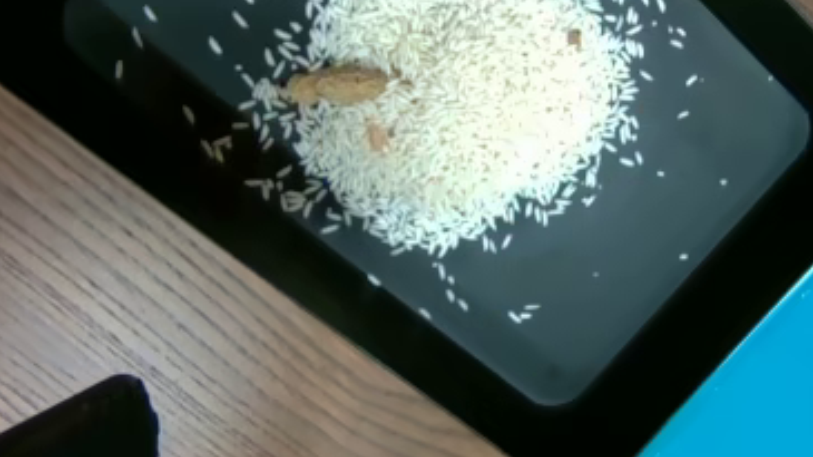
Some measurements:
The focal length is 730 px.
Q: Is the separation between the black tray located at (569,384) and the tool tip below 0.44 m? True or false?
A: True
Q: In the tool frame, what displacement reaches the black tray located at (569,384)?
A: Right: 0.028 m, down: 0.147 m and forward: 0.162 m
